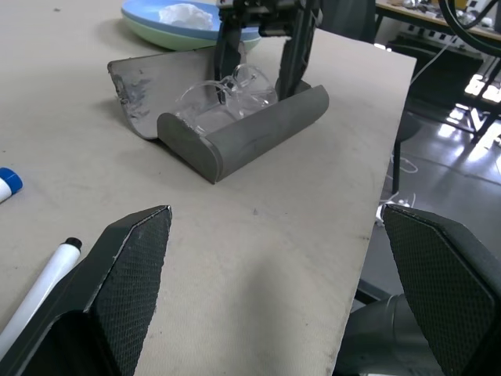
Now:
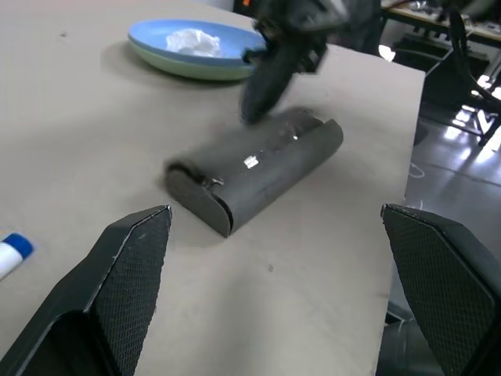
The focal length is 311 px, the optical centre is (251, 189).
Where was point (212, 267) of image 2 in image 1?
[199, 207]
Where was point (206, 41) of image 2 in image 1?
[198, 15]
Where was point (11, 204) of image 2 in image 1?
[2, 148]
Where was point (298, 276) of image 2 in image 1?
[283, 218]
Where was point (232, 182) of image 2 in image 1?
[223, 131]
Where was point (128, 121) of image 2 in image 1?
hidden
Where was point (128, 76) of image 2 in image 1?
[121, 48]
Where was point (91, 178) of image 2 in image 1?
[83, 130]
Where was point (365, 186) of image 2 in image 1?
[352, 148]
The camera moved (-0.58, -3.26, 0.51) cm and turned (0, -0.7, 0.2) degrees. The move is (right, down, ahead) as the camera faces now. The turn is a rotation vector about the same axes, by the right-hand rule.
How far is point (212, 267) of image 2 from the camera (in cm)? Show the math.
In image 1: (199, 207)
Lens distortion: small
With the camera's turn undone = (199, 207) rotated by (0, 0.7, -0.2) degrees = (203, 207)
Shift in y = 207 - 267 = -60 px
Pixels from centre = 207 - 189 = 18 px
Depth = (focal length * move down - pixels from centre * move ahead) / shift = (311 * (-3.26) - 18 * 0.51) / (-60) = (-1013.86 - 9.18) / (-60) = -1023.04 / (-60) = 17.1 cm
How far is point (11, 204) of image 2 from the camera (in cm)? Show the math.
In image 1: (2, 148)
Lens distortion: too large to triangulate
Estimated depth: about 17.6 cm
